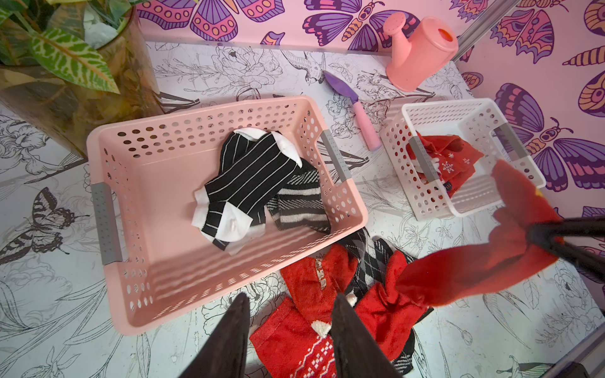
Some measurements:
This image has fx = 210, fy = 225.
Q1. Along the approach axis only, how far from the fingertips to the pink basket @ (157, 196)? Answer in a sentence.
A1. Counting only the direction the gripper points, the pink basket @ (157, 196) is ahead of the jaw tips by 0.203 m.

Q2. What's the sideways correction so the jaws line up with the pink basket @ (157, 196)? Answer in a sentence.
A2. The lateral shift required before the jaws line up with the pink basket @ (157, 196) is 0.193 m to the left.

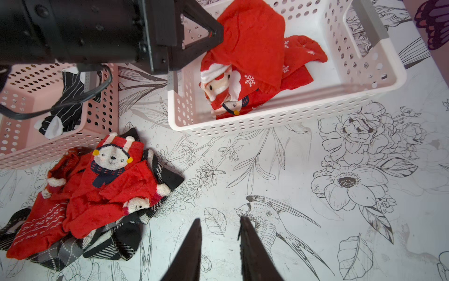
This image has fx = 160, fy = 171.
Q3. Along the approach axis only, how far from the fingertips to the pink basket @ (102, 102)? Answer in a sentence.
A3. Counting only the direction the gripper points, the pink basket @ (102, 102) is ahead of the jaw tips by 0.253 m.

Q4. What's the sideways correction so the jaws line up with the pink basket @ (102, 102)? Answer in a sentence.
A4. The lateral shift required before the jaws line up with the pink basket @ (102, 102) is 0.243 m to the left.

